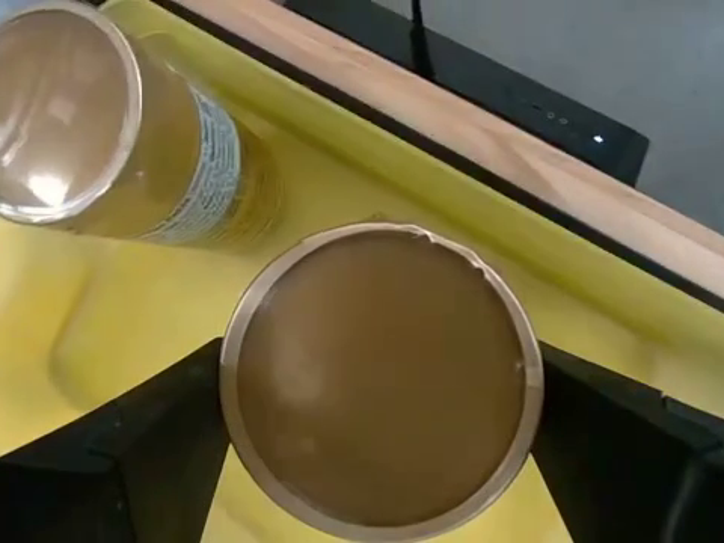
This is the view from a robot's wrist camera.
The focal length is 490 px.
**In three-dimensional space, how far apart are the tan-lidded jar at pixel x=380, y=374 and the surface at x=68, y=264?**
Around 19.4cm.

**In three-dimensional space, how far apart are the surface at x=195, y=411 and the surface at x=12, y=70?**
Around 11.2cm.

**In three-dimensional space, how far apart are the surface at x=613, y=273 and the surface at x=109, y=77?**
Around 15.0cm.

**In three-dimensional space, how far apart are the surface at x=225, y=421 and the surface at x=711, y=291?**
Around 17.5cm.

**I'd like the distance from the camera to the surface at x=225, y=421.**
Around 9.2cm.

